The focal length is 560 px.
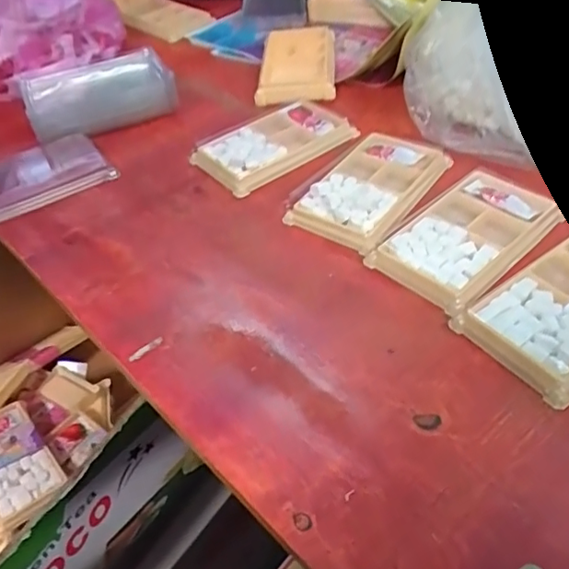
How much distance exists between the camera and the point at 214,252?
426 mm

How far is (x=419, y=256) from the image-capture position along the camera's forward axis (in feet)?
1.272

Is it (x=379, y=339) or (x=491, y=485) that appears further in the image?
(x=379, y=339)

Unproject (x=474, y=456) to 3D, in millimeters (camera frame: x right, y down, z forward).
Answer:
(99, 89, 291)

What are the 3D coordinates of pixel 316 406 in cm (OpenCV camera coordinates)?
(1.8, 7.0, 31.9)

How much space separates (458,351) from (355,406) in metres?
0.076

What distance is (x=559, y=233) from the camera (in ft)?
1.348

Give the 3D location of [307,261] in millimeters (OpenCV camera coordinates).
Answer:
(17, -16, 409)

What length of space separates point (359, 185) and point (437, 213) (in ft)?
0.215

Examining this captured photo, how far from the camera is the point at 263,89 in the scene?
0.585 m

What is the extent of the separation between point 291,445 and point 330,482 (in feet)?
0.098

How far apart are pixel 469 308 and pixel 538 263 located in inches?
2.55

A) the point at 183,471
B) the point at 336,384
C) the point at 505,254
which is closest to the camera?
the point at 336,384

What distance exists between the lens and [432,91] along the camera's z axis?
0.513 metres

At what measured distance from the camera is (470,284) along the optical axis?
1.203 feet

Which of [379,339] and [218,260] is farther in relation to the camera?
[218,260]

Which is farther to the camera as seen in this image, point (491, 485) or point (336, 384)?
point (336, 384)

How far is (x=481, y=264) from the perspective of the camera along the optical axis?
0.380 m

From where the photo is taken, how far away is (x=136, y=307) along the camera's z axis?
37.9 cm

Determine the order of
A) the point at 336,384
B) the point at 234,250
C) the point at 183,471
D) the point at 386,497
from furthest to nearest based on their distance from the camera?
the point at 183,471 > the point at 234,250 > the point at 336,384 > the point at 386,497

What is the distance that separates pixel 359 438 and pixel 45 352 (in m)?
0.583

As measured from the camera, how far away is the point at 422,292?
1.224ft

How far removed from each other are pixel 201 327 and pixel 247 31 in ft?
1.687
